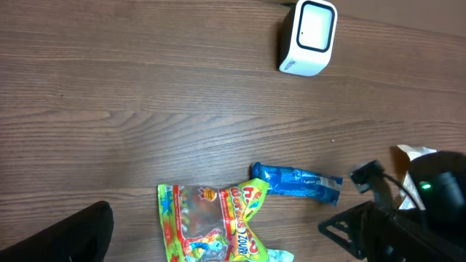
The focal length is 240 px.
L/R of the blue wrapper at pixel (295, 182) w.r.t. gripper - Right.
the packet at pixel (206, 213) from gripper fingertips - 28.6 cm.
